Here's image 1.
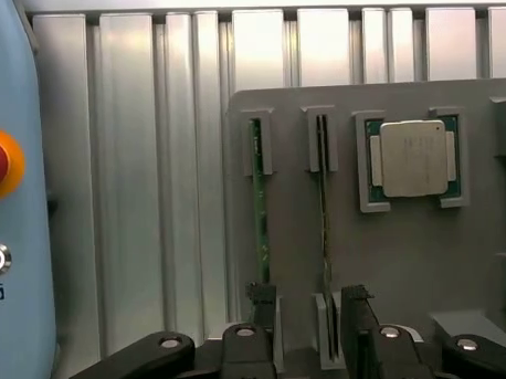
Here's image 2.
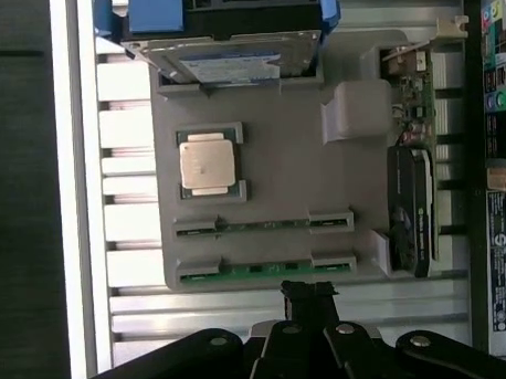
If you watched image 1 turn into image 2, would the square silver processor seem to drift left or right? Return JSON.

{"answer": "left"}

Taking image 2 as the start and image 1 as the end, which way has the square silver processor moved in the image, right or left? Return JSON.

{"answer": "right"}

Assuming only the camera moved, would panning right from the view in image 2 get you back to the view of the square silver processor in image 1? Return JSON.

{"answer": "no"}

